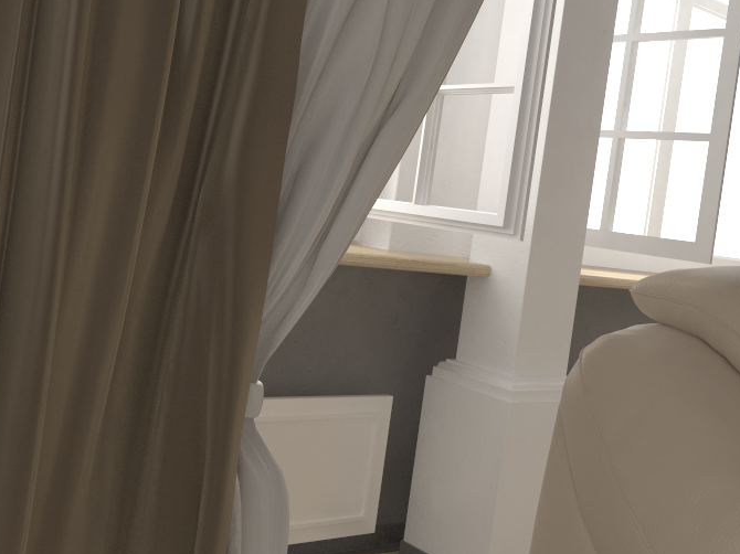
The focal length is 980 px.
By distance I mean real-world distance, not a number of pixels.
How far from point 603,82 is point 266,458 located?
4.64 ft

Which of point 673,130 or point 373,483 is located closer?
point 373,483

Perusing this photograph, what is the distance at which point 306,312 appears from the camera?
242 cm

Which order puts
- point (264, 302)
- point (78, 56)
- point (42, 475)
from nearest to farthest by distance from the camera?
point (78, 56) → point (42, 475) → point (264, 302)

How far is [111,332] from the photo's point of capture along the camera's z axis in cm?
127

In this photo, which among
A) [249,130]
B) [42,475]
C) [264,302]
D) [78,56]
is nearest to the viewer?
[78,56]

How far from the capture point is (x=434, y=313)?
8.82 feet

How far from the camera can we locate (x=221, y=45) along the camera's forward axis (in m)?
1.39

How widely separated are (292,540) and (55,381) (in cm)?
126

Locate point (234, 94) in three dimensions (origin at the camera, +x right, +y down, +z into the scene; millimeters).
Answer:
(-186, -251, 1337)

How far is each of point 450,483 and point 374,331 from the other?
429 mm

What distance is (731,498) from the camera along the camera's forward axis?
113cm

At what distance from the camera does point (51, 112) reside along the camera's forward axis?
1.14m

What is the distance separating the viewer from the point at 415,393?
2688 mm

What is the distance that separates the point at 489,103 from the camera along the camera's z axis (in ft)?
8.89

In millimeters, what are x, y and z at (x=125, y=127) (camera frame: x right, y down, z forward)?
(-308, -189, 1232)

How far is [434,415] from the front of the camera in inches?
98.9

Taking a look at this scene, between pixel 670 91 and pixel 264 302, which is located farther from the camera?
pixel 670 91

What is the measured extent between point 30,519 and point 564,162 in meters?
1.60

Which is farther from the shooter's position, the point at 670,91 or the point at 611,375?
the point at 670,91

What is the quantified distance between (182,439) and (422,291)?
1.34 m

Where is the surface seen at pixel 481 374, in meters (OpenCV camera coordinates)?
(0.27, 0.24, 2.42)

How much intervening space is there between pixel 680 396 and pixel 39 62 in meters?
0.88
